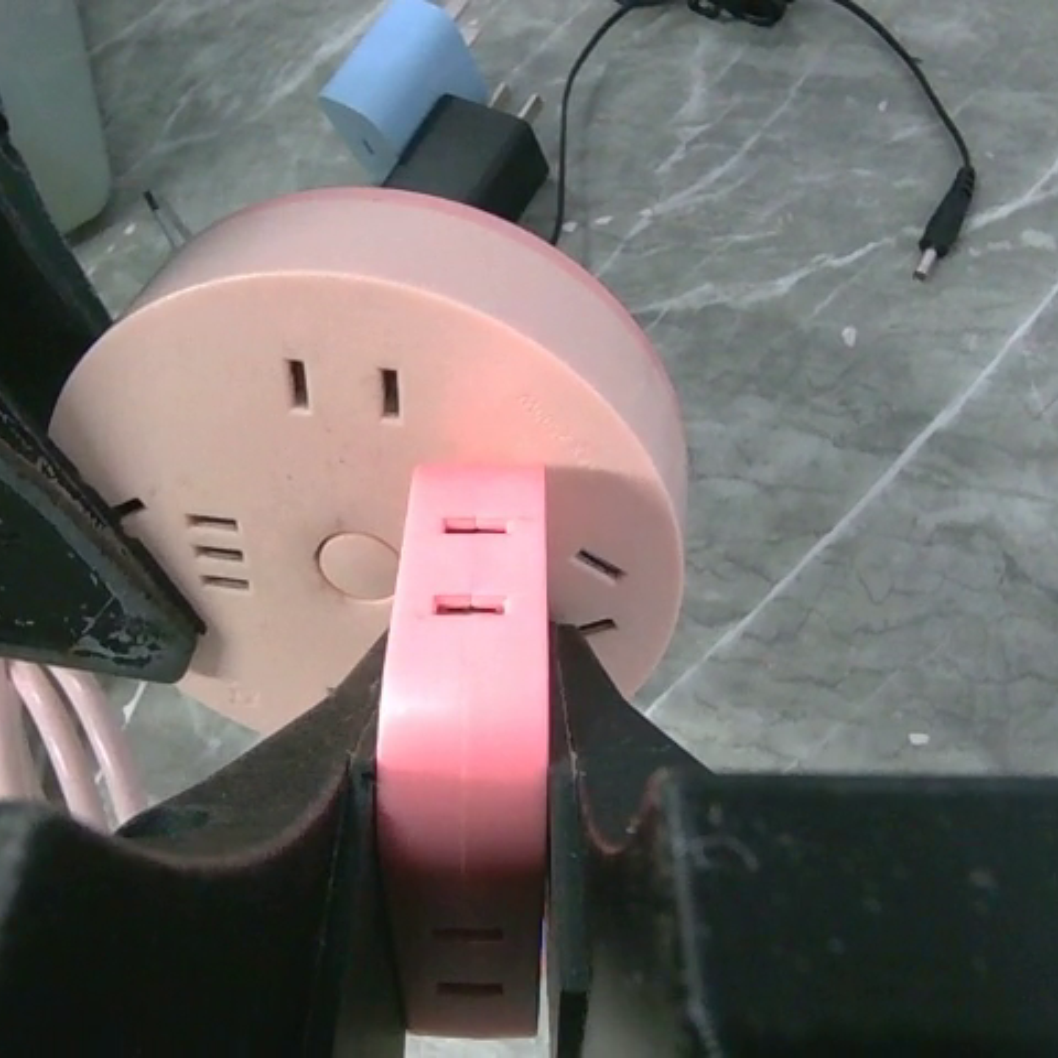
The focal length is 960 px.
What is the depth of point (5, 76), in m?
0.317
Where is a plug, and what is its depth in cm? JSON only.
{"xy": [411, 65], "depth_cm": 28.7}
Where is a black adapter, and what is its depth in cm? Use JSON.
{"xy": [474, 164], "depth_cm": 28.4}
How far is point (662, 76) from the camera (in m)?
0.305
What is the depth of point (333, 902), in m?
0.079
